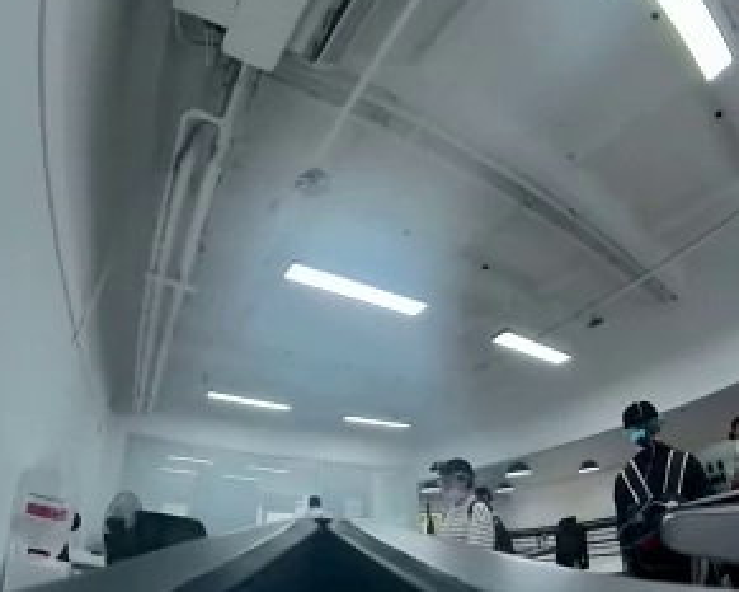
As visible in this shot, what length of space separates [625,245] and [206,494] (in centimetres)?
614.4

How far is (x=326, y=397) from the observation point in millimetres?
6333

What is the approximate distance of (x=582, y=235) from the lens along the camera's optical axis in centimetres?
341.2

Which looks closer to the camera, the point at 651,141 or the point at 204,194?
the point at 204,194

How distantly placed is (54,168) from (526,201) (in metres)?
3.14

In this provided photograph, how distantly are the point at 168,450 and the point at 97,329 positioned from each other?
297.9 cm

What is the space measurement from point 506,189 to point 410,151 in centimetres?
81.5

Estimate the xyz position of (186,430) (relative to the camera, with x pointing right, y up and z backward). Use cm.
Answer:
(-271.3, -199.7, -509.1)

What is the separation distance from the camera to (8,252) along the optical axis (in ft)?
3.08

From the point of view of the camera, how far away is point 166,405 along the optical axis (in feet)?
16.80

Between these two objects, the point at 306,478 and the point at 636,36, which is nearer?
the point at 636,36

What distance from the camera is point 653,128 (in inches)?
100.75

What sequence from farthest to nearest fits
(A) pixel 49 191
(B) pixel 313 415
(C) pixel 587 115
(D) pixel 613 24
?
(B) pixel 313 415
(C) pixel 587 115
(D) pixel 613 24
(A) pixel 49 191

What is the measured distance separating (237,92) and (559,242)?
10.969 feet

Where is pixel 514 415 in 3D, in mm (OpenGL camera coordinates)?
(2161, -1728, -5366)

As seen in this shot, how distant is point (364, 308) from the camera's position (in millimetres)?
4740

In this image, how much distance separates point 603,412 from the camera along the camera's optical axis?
456.8 cm

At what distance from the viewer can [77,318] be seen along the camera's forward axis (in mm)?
1972

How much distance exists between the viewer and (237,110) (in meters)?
1.75

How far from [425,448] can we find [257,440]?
2.77 meters

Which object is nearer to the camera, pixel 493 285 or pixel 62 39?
pixel 62 39

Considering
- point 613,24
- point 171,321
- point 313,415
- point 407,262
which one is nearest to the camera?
point 613,24

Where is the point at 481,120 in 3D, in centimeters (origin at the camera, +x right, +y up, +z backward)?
(78.3, 121.8, -254.8)
